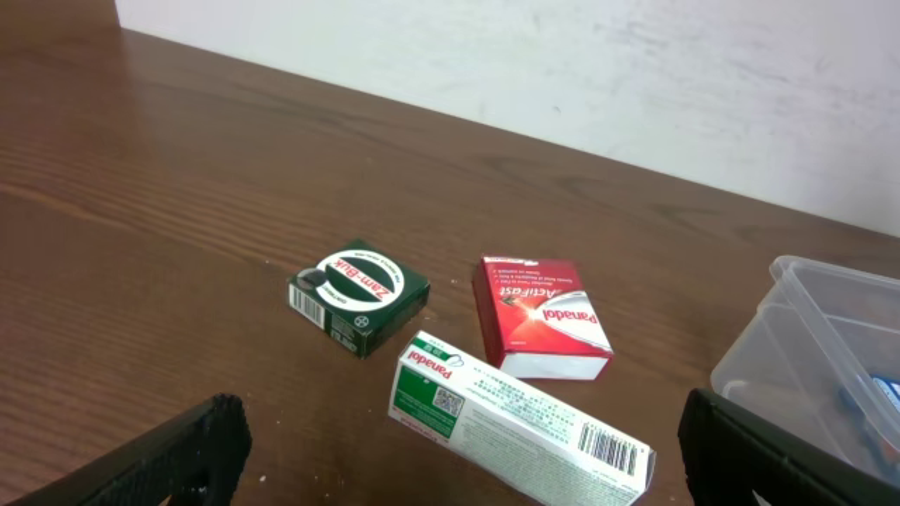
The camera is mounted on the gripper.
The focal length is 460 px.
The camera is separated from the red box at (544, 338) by 27.7 centimetres.
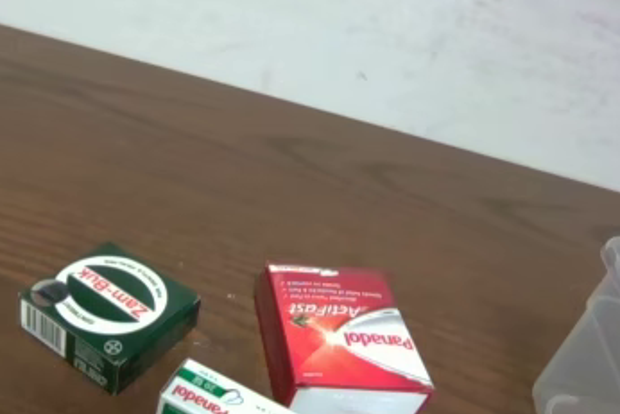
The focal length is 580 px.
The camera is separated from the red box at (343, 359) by 28.1 centimetres.
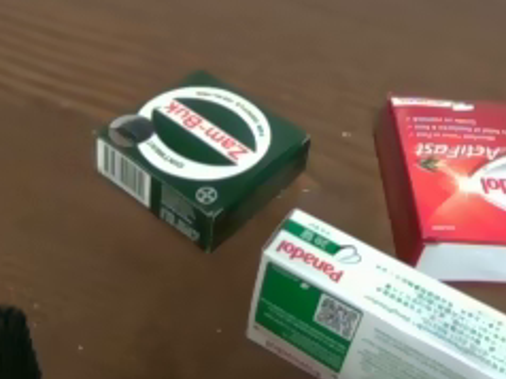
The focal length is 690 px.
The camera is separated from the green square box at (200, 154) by 27.9 centimetres.
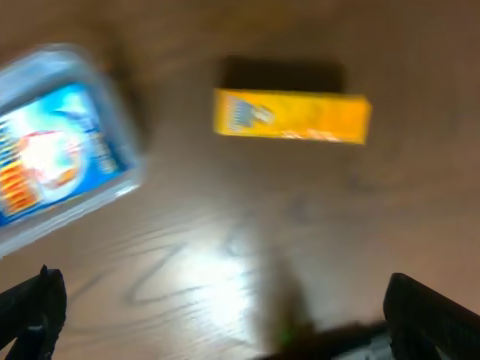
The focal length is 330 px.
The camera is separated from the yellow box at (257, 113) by 30.2 centimetres.
